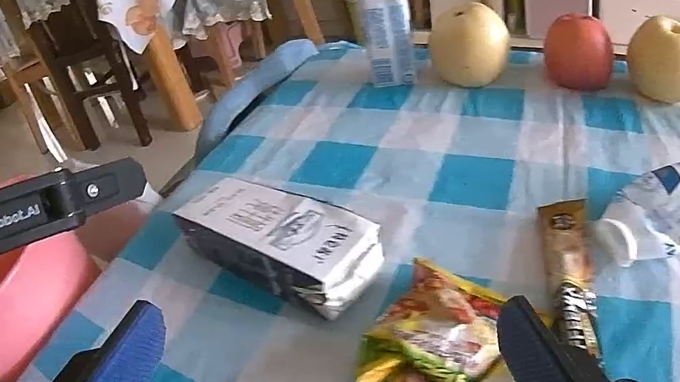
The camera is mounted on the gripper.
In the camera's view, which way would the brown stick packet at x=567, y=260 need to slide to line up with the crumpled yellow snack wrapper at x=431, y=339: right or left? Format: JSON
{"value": "left"}
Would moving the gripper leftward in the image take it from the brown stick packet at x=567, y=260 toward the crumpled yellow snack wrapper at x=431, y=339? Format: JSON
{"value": "yes"}
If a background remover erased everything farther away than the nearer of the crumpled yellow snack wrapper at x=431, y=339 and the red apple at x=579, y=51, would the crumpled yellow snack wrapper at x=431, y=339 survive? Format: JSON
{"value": "yes"}
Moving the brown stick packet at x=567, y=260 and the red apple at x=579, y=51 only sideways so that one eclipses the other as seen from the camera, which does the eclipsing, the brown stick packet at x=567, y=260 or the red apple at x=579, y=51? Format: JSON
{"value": "the brown stick packet"}
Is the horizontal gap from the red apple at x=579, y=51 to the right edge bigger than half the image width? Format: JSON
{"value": "no"}
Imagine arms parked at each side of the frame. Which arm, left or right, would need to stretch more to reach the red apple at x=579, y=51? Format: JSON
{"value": "left"}
